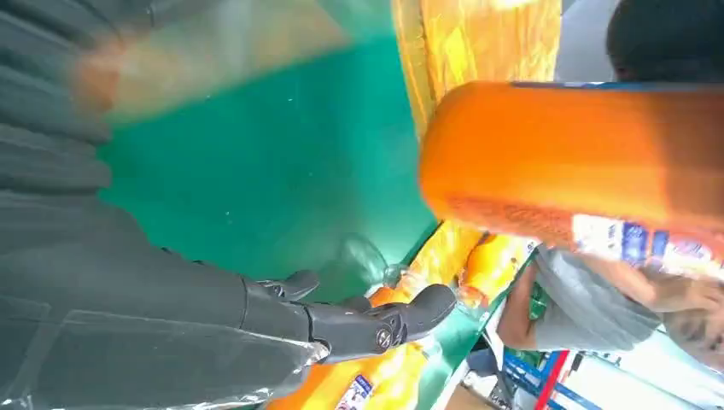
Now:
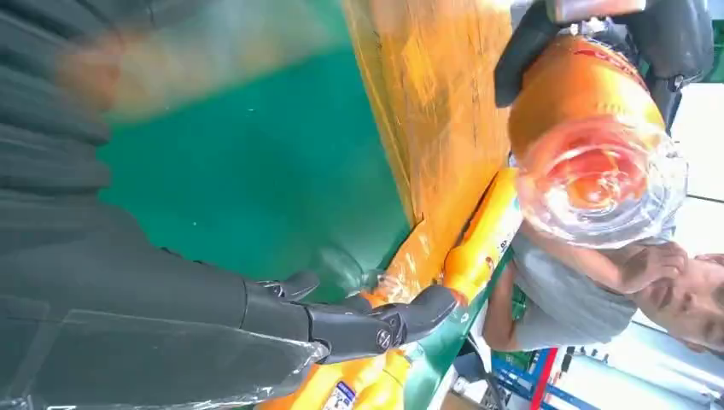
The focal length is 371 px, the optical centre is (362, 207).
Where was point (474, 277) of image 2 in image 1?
[496, 276]
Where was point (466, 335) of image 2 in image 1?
[481, 331]
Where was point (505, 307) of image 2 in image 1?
[523, 304]
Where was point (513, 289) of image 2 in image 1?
[532, 287]
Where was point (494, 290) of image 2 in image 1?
[514, 288]
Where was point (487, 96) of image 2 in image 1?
hidden
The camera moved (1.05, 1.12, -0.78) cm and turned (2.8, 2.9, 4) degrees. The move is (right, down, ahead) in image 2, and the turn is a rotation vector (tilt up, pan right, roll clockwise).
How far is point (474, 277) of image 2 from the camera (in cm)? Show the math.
Match in image 1: (496, 276)
Lens distortion: small
Corrected for the turn = (496, 276) rotated by (-2.8, -2.9, -4) degrees = (481, 285)
Shift in y = 285 − 277 = 8 px, too small to triangulate
Depth by eye ≈ 54.3 cm
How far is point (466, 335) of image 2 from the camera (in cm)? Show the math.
Match in image 1: (481, 331)
Lens distortion: small
Corrected for the turn = (481, 331) rotated by (-2.8, -2.9, -4) degrees = (471, 341)
Shift in y = 341 − 335 = 6 px, too small to triangulate
Depth by eye ≈ 79.5 cm
